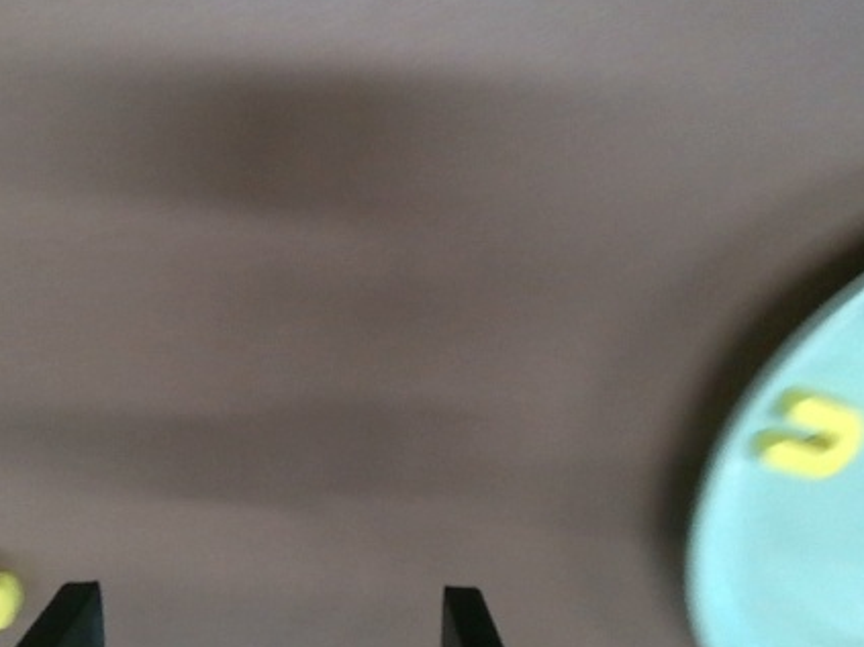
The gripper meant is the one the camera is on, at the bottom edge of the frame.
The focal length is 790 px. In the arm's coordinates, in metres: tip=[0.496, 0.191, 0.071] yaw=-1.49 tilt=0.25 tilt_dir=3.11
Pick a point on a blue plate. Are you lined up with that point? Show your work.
Blue plate: at (836, 525)
Going straight down, the gripper lands at: (298, 442)
Gap right in the image ~ 0.164 m
Gap up in the image ~ -0.026 m
Image right, in the arm's axes = (cos(yaw), sin(yaw)) = (cos(-1.49), sin(-1.49)) = (0.081, -0.997)
Image up, in the arm's axes = (-sin(yaw), cos(yaw)) = (0.997, 0.081)
Move = gap right * image right + gap up * image up = 0.164 * (0.081, -0.997) + (-0.026) * (0.997, 0.081) = (-0.013, -0.166) m
Goal = tip + move = (0.496, 0.191) + (-0.013, -0.166) = (0.483, 0.025) m
Distance to move = sqrt((-0.013)**2 + (-0.166)**2) = 0.167 m
Lined up (within 0.02 m)? 0.167 >= 0.02, so no
